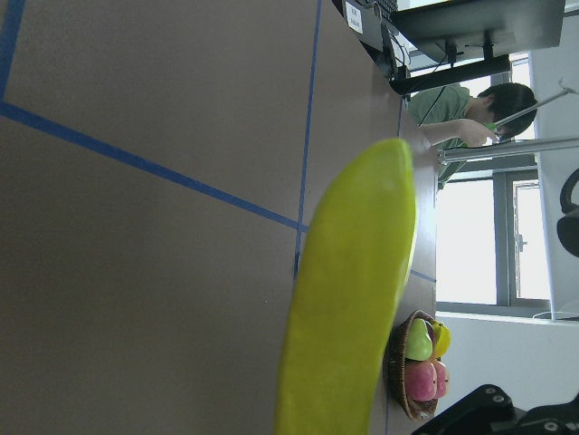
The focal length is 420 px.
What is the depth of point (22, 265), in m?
0.284
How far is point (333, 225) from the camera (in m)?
0.127
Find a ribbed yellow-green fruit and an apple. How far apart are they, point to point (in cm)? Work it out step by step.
Ribbed yellow-green fruit: at (353, 275), depth ≈ 12.3 cm
Apple: at (419, 372), depth ≈ 87.4 cm
Difference across the image ≈ 39.2 cm
Depth difference = 87.4 - 12.3 = 75.1 cm
Total distance = sqrt(difference across the image^2 + depth difference^2) = sqrt(39.2^2 + 75.1^2) = 84.7 cm
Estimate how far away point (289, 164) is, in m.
0.579
